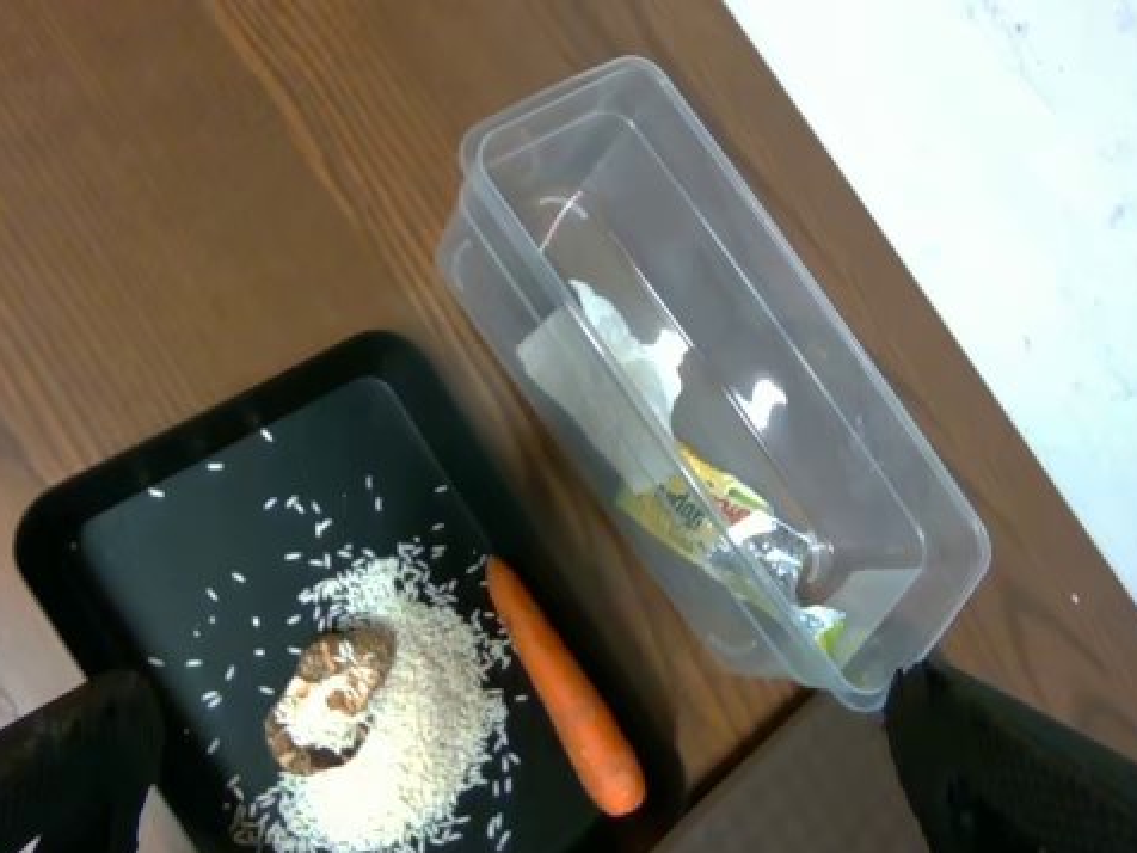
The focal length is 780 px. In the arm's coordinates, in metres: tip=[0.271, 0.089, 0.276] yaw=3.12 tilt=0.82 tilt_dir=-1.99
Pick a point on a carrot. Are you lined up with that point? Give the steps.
Carrot: at (598, 749)
Going straight down, the gripper lands at: (273, 667)
Offset right in the picture ≈ 0.148 m
Offset up in the picture ≈ -0.035 m
Picture right, in the arm's axes = (cos(yaw), sin(yaw)) = (cos(3.12), sin(3.12)) = (-1.000, 0.022)
Picture up, in the arm's axes = (-sin(yaw), cos(yaw)) = (-0.022, -1.000)
Move = offset right × picture right + offset up × picture up = 0.148 × (-1.000, 0.022) + (-0.035) × (-0.022, -1.000) = (-0.147, 0.038) m
New position = tip + move = (0.271, 0.089) + (-0.147, 0.038) = (0.124, 0.127) m
Length of the move = √((-0.147)² + 0.038²) = 0.152 m
Lined up (within 0.02 m)? 0.152 ≥ 0.02, so no
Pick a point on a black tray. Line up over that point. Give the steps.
Black tray: at (125, 550)
Going straight down, the gripper lands at: (273, 667)
Offset right in the picture ≈ -0.068 m
Offset up in the picture ≈ 0.049 m
Picture right, in the arm's axes = (cos(yaw), sin(yaw)) = (cos(3.12), sin(3.12)) = (-1.000, 0.022)
Picture up, in the arm's axes = (-sin(yaw), cos(yaw)) = (-0.022, -1.000)
Move = offset right × picture right + offset up × picture up = -0.068 × (-1.000, 0.022) + 0.049 × (-0.022, -1.000) = (0.067, -0.050) m
New position = tip + move = (0.271, 0.089) + (0.067, -0.050) = (0.338, 0.039) m
Length of the move = √(0.067² + (-0.050)²) = 0.084 m
Lined up before the move (within 0.02 m)? 0.084 ≥ 0.02, so no
